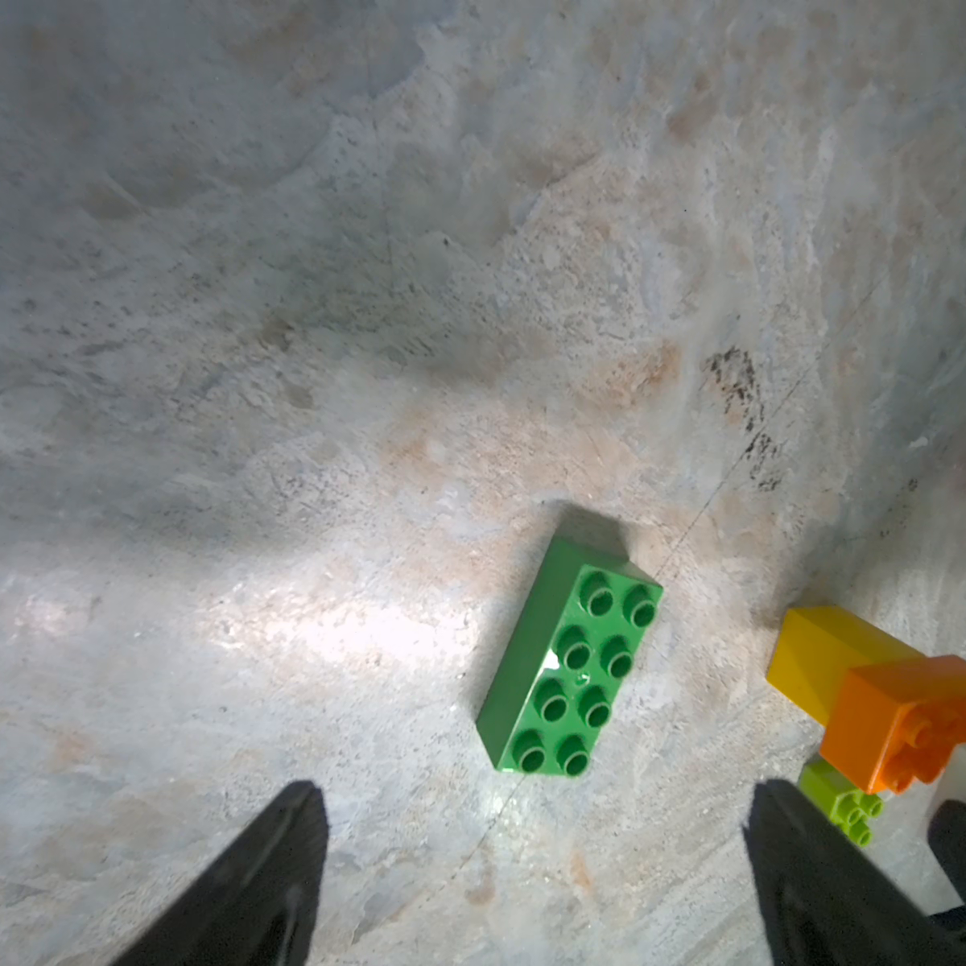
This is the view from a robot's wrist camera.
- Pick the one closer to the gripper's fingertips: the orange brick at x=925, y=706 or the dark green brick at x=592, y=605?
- the dark green brick
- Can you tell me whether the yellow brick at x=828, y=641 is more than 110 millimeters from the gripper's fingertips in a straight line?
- yes
